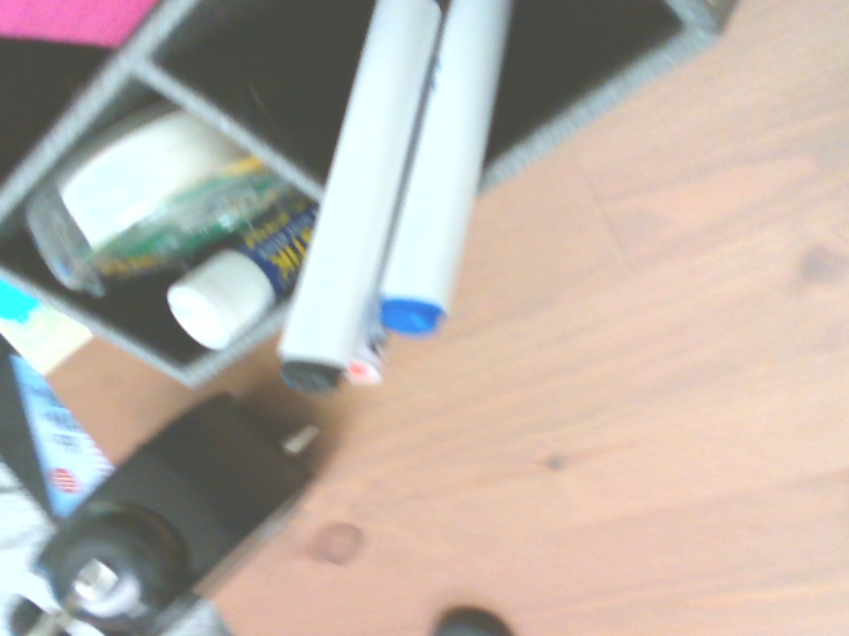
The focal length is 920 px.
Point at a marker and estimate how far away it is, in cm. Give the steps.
Location: (455, 128)
Endpoints: (416, 156), (479, 171)
Apparent size = sqrt((479 - 416)^2 + (171 - 156)^2) = 65 px
Actual size ≈ 1.5 cm
Depth = focal length * actual size / apparent size = 920 * 1.5 / 65 = 21.2 cm
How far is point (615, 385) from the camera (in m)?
0.307
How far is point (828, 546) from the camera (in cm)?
31.5
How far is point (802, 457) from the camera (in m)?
0.299
